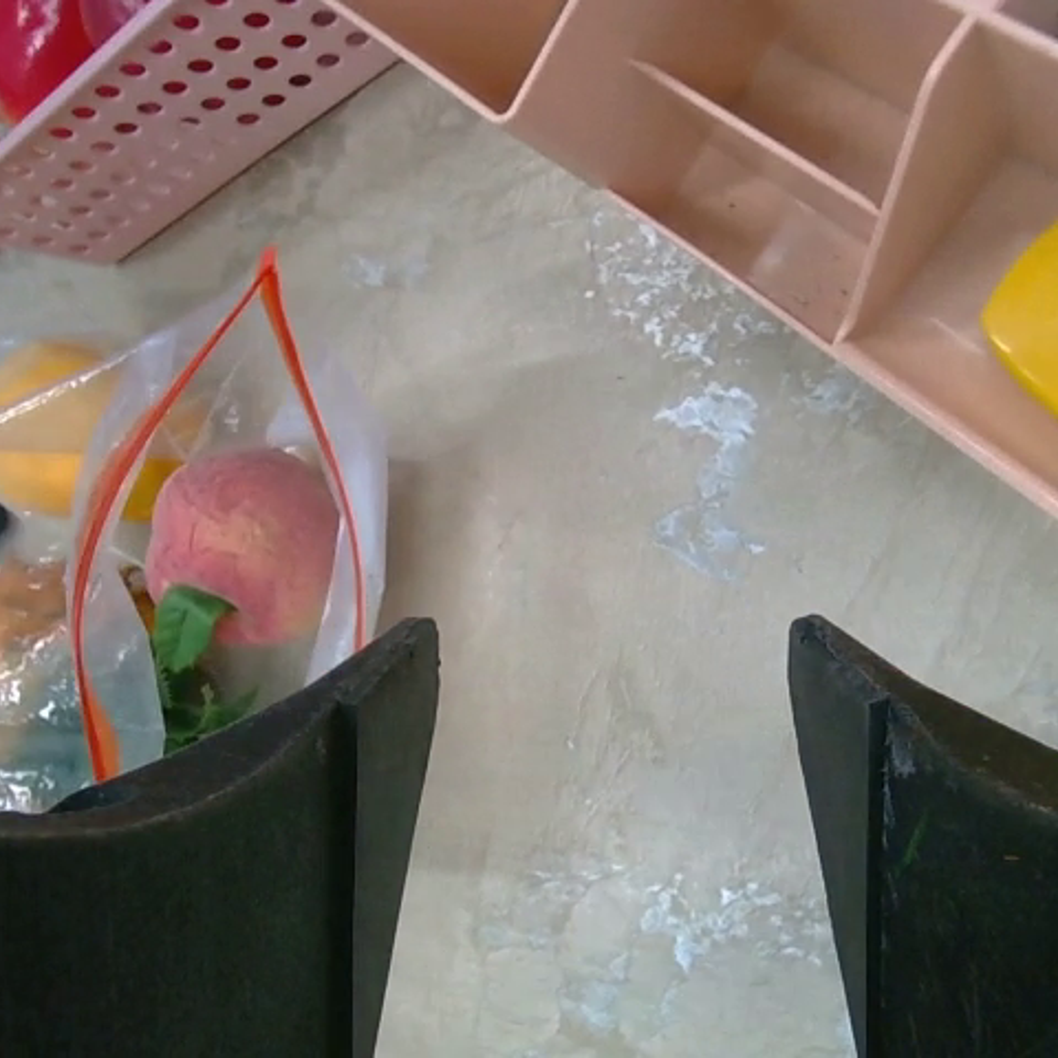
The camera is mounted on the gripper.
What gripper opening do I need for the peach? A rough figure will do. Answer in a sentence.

The peach has a width of 6 centimeters.

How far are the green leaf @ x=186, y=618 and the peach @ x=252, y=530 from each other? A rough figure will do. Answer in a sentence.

The green leaf @ x=186, y=618 and the peach @ x=252, y=530 are 4 centimeters apart.

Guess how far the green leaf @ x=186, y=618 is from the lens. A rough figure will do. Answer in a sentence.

The green leaf @ x=186, y=618 lies at roughly 29 centimeters from the camera.

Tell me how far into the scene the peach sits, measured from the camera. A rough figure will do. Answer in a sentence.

The camera sees the peach at a depth of 29 centimeters.

